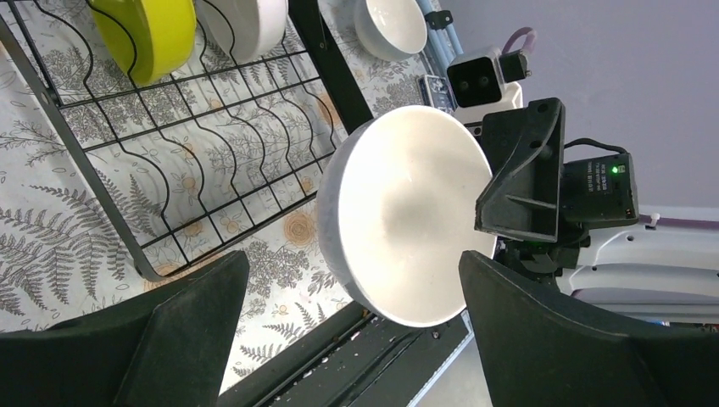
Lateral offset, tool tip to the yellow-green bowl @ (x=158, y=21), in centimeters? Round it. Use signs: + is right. -15
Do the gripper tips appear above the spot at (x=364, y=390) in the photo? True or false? true
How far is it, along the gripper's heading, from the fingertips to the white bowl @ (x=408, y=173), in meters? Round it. 0.08
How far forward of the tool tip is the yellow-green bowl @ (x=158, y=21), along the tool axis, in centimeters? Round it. 19
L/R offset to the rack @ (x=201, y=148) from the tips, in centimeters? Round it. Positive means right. -16
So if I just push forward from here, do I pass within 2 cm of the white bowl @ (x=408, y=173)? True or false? false
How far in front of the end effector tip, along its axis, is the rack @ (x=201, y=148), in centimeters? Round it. 20
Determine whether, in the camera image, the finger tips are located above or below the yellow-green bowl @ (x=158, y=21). below
